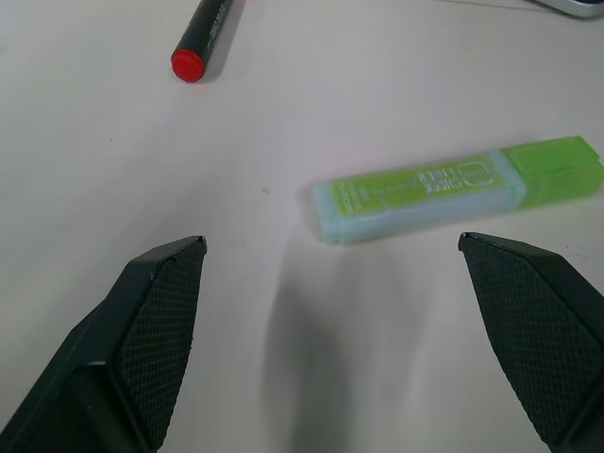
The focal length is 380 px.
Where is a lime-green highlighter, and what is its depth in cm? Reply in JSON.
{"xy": [368, 207], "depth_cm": 14.0}
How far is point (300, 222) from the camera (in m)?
0.15
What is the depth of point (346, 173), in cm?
16.5
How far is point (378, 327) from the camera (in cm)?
12.9
